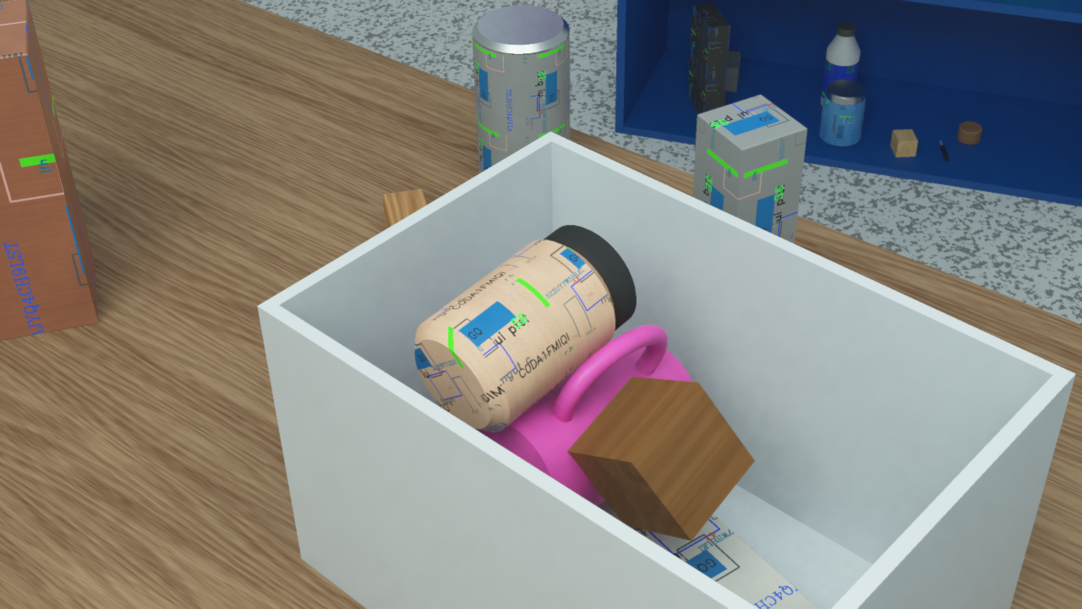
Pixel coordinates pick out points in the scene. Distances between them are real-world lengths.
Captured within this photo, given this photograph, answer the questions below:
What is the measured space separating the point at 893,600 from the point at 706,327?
23.4 centimetres

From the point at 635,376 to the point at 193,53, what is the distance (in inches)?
25.25

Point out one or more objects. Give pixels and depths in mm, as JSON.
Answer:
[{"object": "cube", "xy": [662, 456], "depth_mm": 637}, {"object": "can", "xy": [520, 79], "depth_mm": 964}]

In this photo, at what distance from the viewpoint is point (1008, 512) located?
627mm

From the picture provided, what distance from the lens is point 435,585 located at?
672 millimetres

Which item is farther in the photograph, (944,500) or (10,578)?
(10,578)

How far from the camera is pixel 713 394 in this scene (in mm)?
776

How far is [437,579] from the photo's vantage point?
668 mm

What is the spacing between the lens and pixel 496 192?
2.462 ft

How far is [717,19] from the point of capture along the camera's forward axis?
236.0cm

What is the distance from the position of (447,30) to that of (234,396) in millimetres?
1966

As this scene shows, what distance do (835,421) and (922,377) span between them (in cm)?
6.6

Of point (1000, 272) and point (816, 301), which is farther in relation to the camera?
point (1000, 272)

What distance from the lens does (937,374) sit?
0.659 metres

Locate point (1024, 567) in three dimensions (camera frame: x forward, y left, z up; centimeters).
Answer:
(75.3, -25.1, -13.7)

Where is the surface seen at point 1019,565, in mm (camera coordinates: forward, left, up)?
(685, -226, -123)

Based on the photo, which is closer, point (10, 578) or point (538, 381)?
point (538, 381)

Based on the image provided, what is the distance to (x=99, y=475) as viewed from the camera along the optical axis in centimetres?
81.7
